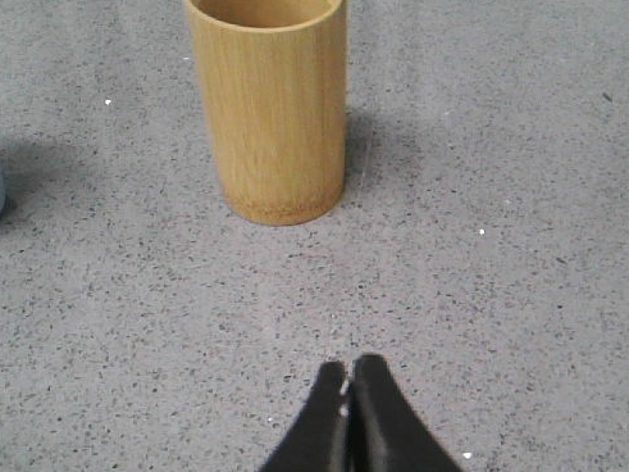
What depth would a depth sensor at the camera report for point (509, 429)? 11.5 in
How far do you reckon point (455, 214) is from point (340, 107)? 4.0 in
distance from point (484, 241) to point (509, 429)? 4.6 in
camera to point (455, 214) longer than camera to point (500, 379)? Yes
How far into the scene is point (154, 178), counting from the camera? 16.1 in
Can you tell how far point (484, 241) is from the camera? 14.6 in
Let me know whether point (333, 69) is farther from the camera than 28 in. No
